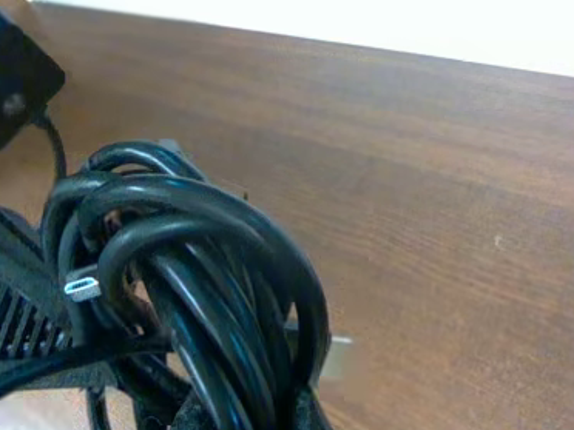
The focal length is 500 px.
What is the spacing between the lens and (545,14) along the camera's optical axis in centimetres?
46.0

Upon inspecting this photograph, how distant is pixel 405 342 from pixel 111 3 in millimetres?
703

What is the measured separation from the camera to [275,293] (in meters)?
0.091

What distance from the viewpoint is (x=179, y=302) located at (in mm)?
84

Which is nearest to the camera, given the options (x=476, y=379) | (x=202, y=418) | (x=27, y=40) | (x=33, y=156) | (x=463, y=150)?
(x=202, y=418)

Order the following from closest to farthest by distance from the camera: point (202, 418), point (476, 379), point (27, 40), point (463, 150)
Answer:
point (202, 418)
point (27, 40)
point (476, 379)
point (463, 150)

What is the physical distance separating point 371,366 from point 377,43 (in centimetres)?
37.3

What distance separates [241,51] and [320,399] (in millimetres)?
458

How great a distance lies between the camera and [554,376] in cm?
35.8

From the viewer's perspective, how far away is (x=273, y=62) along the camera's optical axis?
632 millimetres

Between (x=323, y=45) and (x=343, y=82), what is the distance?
2.97 inches

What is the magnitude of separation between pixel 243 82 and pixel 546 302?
1.377 feet

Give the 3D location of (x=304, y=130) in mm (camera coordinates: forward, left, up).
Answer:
(555, -19, 93)

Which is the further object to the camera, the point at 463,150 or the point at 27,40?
the point at 463,150

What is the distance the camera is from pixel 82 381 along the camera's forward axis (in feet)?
0.469

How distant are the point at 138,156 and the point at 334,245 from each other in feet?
1.231

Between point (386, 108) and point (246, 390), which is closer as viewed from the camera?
point (246, 390)

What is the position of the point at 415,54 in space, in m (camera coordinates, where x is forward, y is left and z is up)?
(0.570, -0.143, 0.179)

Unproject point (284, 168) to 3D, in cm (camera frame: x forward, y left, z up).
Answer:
(53.4, 0.3, 4.9)

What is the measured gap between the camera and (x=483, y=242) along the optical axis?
1.407 ft

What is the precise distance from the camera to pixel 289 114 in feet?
1.889

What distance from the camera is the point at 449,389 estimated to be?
37.2 centimetres

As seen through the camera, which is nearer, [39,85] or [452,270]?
[39,85]
